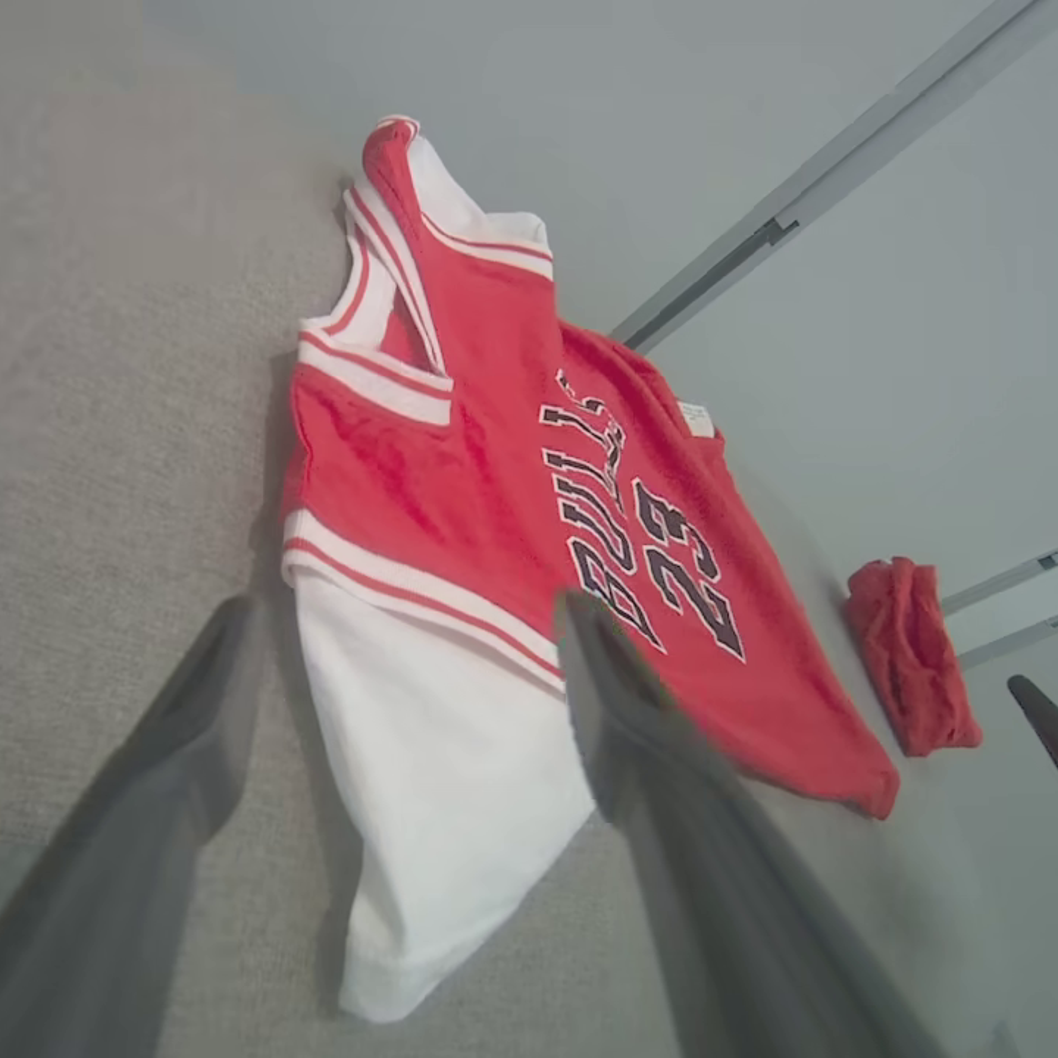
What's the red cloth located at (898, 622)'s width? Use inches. about 2.3 in
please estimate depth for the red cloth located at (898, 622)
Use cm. about 53.4 cm
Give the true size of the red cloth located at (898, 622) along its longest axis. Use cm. about 14.2 cm
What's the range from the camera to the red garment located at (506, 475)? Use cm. about 29.6 cm
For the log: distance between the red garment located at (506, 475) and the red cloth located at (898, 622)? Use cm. about 40.8 cm
